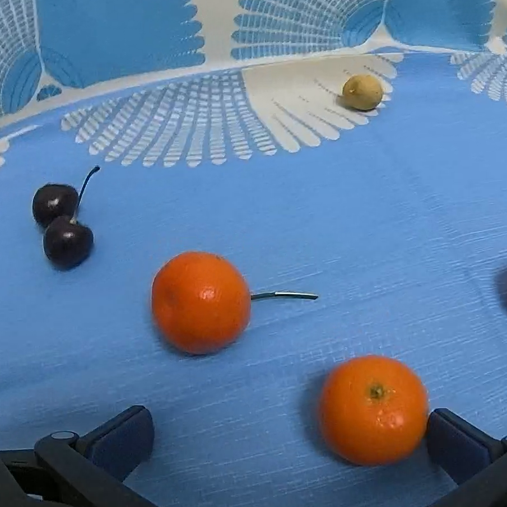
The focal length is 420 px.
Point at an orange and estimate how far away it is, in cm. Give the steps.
Position in the image: (375, 405)
Endpoints: (319, 410), (428, 410)
Apparent size = 428 − 319 = 109 px
True size ≈ 3.6 cm
Depth = focal length × true size ÷ apparent size = 420 × 3.6 ÷ 109 = 13.9 cm
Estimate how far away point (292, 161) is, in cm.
22.9
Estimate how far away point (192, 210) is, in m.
0.207
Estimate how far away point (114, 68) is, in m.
0.273
